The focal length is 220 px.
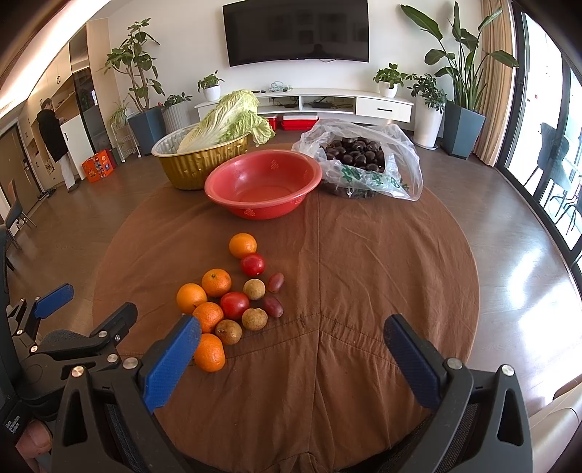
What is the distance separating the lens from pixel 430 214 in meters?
0.347

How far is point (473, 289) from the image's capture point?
0.237 meters

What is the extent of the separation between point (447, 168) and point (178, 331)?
2113 millimetres

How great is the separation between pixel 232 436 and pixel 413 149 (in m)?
0.497

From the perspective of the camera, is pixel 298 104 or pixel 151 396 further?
pixel 298 104

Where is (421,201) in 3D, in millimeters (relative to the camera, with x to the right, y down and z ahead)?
(253, -99, 374)

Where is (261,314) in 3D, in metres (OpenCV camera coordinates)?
(-0.031, 0.064, 0.223)

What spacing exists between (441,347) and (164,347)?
0.260 m

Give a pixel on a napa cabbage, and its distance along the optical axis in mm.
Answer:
[226, 120], 369 mm

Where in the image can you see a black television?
(297, 31)

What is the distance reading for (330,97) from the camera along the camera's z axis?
1.722 m

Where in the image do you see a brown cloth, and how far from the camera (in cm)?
[363, 254], 29.4 cm

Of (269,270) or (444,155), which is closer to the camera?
(269,270)

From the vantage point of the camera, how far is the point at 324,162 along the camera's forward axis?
0.355 meters

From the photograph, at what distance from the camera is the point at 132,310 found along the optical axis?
0.445 ft

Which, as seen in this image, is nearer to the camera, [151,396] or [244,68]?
[151,396]

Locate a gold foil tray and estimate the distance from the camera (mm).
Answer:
(192, 160), 370 mm

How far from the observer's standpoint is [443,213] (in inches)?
13.72

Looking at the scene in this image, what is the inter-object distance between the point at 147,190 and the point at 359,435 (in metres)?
1.927

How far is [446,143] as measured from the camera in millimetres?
1636

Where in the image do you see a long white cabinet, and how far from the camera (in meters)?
[327,103], 1.792 meters

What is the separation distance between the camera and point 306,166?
1.227 feet
